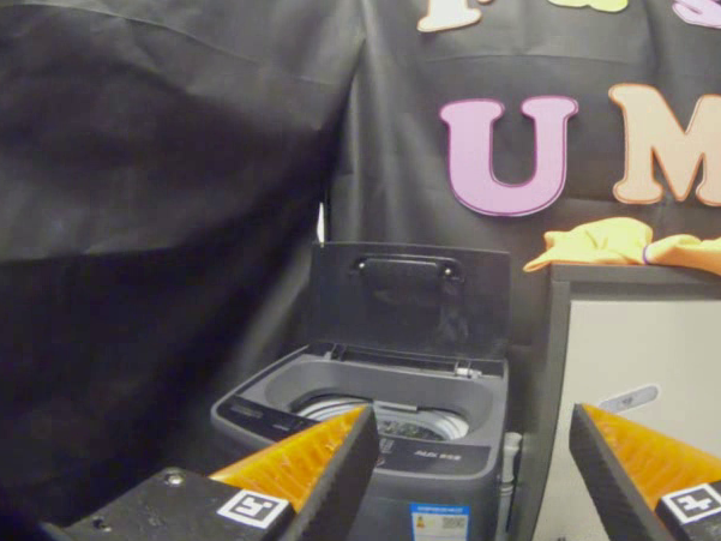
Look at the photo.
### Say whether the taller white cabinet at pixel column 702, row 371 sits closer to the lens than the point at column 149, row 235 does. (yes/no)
yes

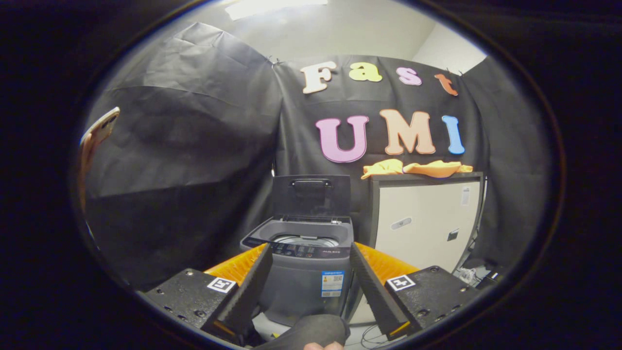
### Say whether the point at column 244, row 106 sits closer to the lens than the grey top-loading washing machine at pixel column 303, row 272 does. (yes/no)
no

